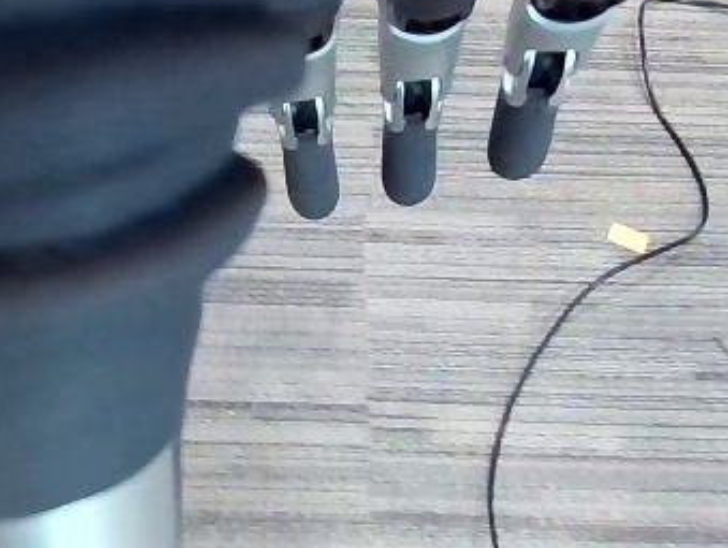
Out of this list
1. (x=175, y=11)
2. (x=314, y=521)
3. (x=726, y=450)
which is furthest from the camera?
(x=726, y=450)

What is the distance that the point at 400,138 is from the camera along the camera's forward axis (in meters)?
0.20

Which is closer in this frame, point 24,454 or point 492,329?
point 24,454

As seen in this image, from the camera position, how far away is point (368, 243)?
2.195ft

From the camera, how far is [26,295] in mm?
86

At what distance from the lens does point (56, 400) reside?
100 mm

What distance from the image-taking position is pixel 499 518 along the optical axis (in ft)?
1.91

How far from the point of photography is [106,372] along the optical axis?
10.2cm

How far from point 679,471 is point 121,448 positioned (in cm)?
62.1

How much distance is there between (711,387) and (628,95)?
0.33 m

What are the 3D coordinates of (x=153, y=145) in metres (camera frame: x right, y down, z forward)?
(-0.027, -0.016, 0.084)

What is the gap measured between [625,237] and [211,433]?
455 millimetres

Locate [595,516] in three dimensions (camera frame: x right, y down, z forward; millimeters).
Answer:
(193, 206, 598)

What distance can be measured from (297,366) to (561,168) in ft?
1.17

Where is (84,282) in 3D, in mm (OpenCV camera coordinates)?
(-39, 1, 89)

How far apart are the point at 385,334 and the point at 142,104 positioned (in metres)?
0.56

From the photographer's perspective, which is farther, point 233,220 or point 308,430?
point 308,430

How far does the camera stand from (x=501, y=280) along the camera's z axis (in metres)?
0.68

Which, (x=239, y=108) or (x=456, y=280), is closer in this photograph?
(x=239, y=108)

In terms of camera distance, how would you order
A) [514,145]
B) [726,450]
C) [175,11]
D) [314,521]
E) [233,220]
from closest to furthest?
[175,11] < [233,220] < [514,145] < [314,521] < [726,450]

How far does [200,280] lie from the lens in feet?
0.34

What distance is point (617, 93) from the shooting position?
2.648 ft

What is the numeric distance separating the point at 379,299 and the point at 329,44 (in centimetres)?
52.1
